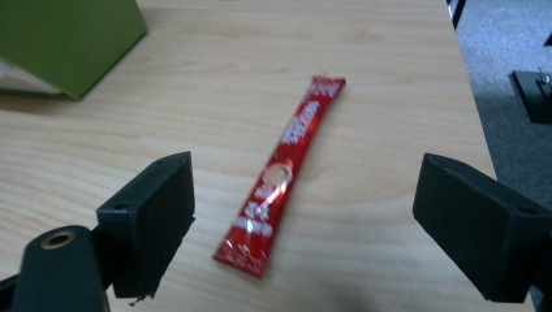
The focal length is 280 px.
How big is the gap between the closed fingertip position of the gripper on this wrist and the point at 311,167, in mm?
60

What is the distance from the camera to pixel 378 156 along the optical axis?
0.173m

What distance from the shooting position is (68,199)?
0.554 ft

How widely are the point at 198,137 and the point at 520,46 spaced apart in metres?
1.677

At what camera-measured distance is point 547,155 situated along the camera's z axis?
3.001ft

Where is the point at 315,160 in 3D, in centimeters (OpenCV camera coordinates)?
(2.5, 0.3, 17.4)

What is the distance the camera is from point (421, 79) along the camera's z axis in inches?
8.55

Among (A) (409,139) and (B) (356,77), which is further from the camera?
(B) (356,77)

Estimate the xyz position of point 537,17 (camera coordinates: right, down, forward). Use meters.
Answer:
(1.334, -0.706, 1.441)

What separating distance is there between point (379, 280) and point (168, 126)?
0.165 meters

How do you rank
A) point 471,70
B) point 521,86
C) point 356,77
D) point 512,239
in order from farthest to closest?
point 471,70 → point 521,86 → point 356,77 → point 512,239

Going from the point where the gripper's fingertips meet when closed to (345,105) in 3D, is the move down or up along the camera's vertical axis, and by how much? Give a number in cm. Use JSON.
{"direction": "up", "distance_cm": 4.3}

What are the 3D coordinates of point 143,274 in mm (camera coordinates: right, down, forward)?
(-30, 28, 65)

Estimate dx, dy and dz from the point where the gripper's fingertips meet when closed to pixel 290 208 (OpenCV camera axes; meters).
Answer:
(0.000, 0.022, 0.042)

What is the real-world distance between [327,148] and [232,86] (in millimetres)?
99

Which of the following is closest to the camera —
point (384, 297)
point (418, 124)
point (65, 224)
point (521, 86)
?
point (384, 297)

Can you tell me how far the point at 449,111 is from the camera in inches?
7.63

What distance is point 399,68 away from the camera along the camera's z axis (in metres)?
0.229

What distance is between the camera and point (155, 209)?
6.9cm

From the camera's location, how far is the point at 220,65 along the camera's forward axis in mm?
251

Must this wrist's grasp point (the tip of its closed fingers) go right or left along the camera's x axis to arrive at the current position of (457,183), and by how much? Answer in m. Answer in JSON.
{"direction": "right", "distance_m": 0.041}

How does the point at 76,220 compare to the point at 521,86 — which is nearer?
the point at 76,220

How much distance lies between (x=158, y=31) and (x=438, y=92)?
279 millimetres

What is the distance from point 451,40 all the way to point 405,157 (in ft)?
0.494

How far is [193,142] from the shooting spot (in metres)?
0.192

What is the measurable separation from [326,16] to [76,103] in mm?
250

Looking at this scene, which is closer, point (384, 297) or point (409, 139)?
point (384, 297)
